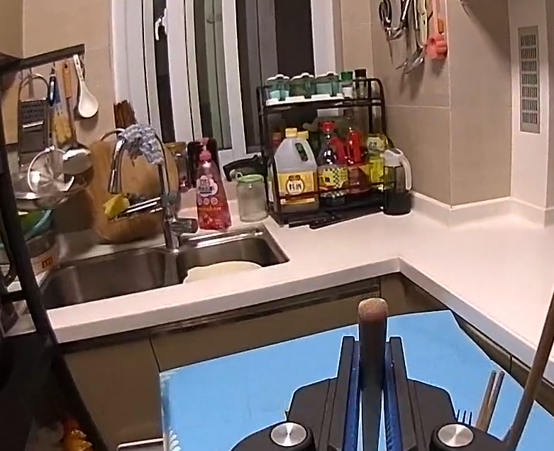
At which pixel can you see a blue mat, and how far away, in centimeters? (245, 395), 64.8cm
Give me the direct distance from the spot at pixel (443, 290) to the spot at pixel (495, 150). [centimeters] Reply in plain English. Measured point to point, the spot at pixel (443, 290) and the spot at pixel (495, 150) are 52.6cm apart.
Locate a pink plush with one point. I can't answer that: there isn't a pink plush in the photo.
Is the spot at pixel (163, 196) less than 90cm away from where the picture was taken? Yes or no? No
